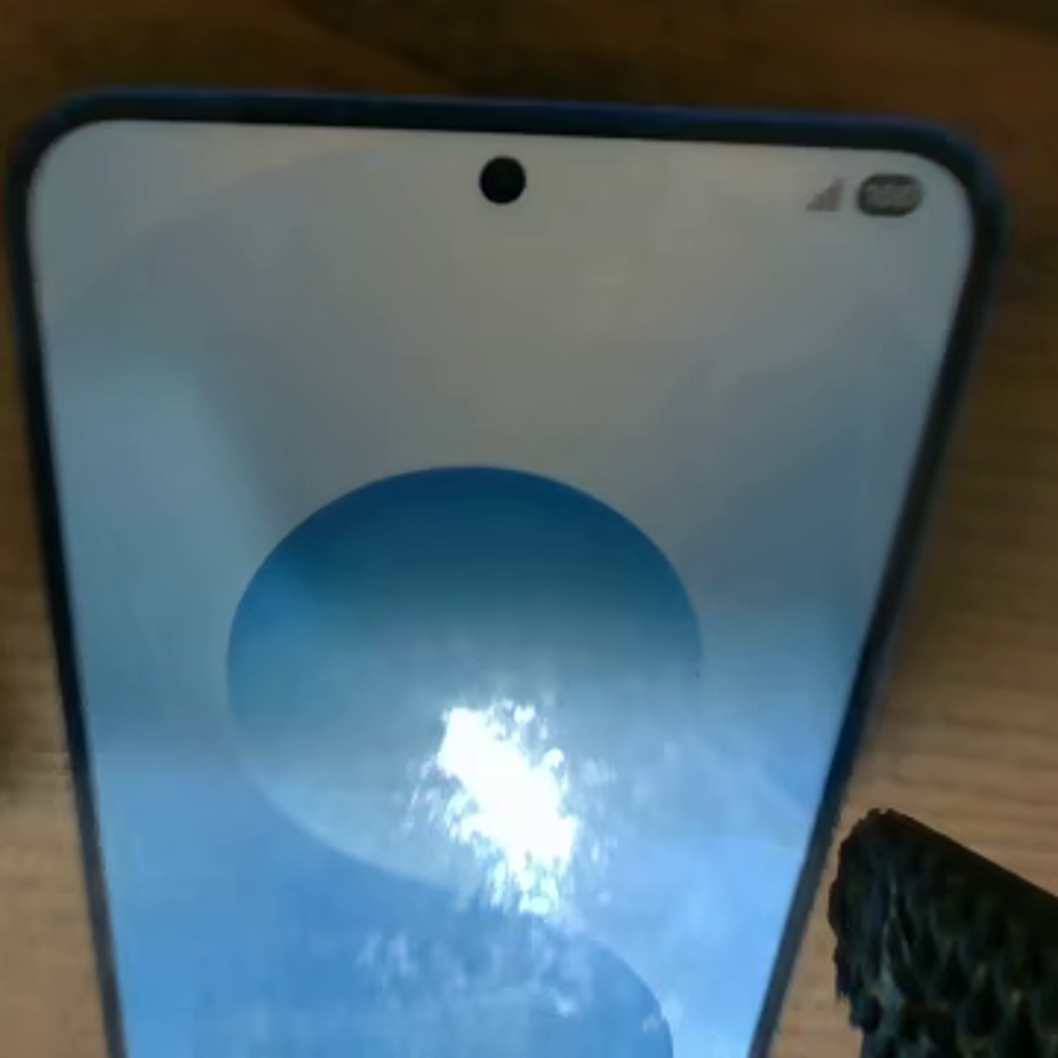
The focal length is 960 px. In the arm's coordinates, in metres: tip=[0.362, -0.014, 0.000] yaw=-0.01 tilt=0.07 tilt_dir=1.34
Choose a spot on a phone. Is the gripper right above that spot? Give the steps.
Phone: at (495, 368)
Where the gripper would land: (380, 865)
Offset right in the image ≈ 0.008 m
Offset up in the image ≈ 0.050 m
Image right, in the arm's axes = (cos(yaw), sin(yaw)) = (cos(-0.01), sin(-0.01)) = (1.000, -0.010)
Image up, in the arm's axes = (-sin(yaw), cos(yaw)) = (0.010, 1.000)
Move = offset right × image right + offset up × image up = 0.008 × (1.000, -0.010) + 0.050 × (0.010, 1.000) = (0.009, 0.050) m
Goal = tip + move = (0.362, -0.014) + (0.009, 0.050) = (0.371, 0.036) m
Distance to move = √(0.009² + 0.050²) = 0.051 m
Lined up (within 0.02 m)? 0.051 ≥ 0.02, so no
